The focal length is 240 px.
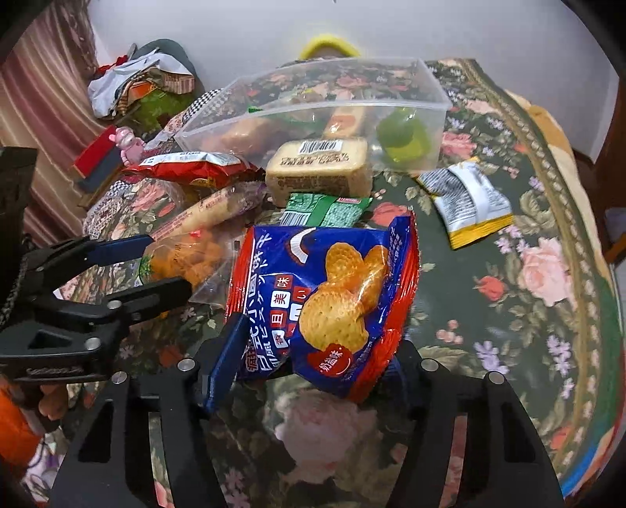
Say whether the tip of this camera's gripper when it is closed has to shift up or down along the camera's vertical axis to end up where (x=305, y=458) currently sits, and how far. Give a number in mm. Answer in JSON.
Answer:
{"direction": "down", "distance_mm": 51}

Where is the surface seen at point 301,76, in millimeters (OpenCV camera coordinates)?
(-6, -245, 255)

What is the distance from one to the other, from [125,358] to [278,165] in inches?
7.61

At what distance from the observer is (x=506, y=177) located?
158 mm

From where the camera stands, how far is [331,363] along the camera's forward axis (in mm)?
83

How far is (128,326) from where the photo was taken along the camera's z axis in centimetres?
9.2

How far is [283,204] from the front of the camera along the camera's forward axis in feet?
0.620

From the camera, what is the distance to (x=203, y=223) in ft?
0.559

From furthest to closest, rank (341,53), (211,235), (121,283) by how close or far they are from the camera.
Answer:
1. (341,53)
2. (121,283)
3. (211,235)

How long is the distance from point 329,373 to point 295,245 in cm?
5.6

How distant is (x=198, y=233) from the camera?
0.547ft

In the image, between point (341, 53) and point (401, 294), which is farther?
point (341, 53)

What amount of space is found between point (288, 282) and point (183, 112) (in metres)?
1.164

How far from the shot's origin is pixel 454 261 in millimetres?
134

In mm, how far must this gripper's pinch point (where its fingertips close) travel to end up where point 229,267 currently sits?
70

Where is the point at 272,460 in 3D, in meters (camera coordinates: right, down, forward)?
(-0.015, 0.091, 0.081)

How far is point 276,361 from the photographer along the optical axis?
0.320 feet

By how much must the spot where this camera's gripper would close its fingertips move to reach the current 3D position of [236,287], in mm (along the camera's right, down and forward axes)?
(-36, -23, -13)

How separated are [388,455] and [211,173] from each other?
202 millimetres

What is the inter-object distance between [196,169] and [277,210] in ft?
0.240

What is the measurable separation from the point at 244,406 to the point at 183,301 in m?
0.068

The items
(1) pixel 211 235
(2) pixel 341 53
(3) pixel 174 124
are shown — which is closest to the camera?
(1) pixel 211 235

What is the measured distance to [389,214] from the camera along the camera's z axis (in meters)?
0.165

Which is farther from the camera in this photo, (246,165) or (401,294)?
(246,165)

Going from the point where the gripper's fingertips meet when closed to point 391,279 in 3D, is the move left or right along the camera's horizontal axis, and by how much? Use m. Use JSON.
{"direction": "right", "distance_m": 0.032}

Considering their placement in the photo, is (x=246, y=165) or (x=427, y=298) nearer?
(x=427, y=298)

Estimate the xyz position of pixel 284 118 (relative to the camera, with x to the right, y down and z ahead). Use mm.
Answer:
(-17, -114, 173)
